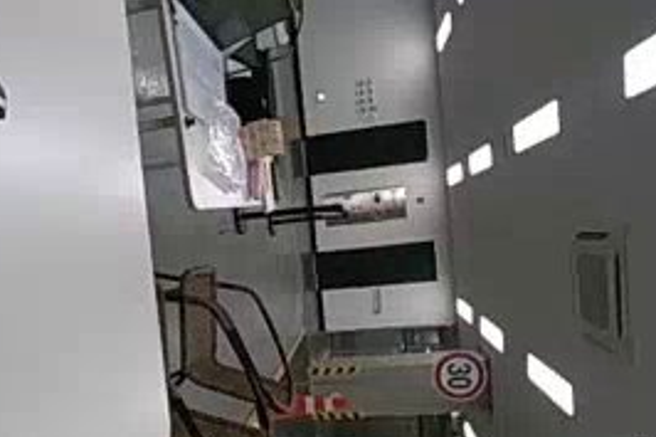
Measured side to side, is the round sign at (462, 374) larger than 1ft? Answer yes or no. Yes.
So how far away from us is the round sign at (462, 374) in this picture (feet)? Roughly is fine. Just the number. 15
